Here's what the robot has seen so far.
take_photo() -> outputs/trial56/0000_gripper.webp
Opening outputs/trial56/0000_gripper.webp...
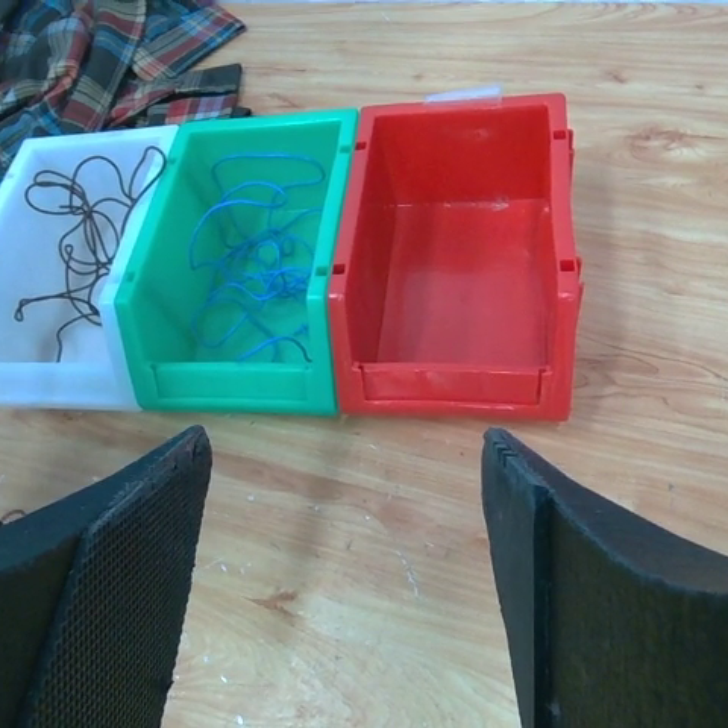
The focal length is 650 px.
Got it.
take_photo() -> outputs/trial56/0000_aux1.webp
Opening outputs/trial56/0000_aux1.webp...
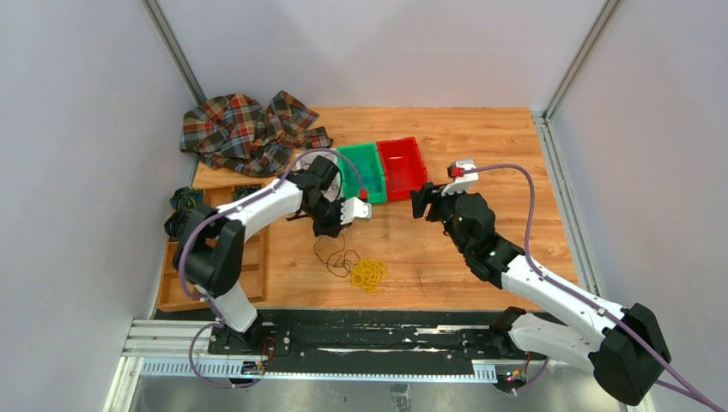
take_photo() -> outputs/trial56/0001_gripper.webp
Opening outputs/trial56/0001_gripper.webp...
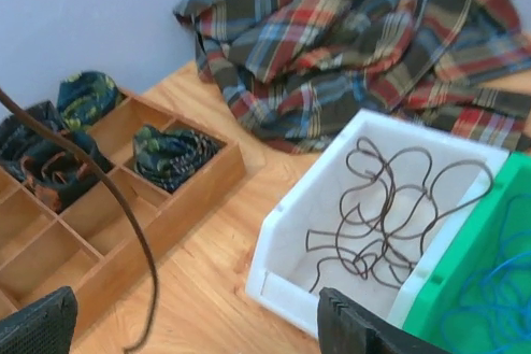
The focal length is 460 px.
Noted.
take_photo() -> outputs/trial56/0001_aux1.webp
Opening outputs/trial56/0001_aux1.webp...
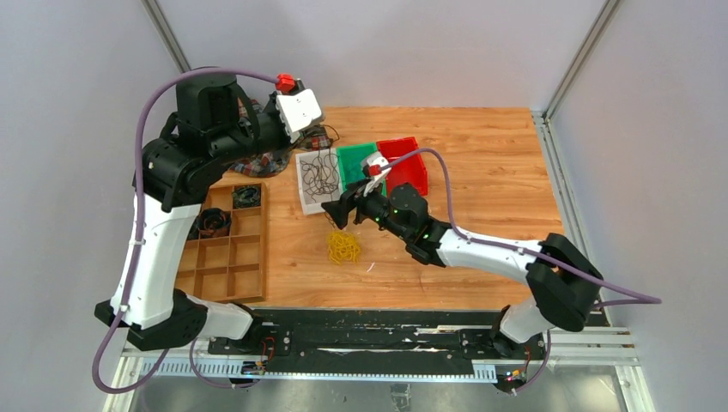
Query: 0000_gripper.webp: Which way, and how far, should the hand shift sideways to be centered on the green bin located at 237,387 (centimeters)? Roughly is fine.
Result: 7 centimetres to the left
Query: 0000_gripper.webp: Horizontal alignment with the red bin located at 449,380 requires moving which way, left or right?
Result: right
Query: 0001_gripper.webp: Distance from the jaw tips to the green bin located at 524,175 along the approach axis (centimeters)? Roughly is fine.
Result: 16 centimetres
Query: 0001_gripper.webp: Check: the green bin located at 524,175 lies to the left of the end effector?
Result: no
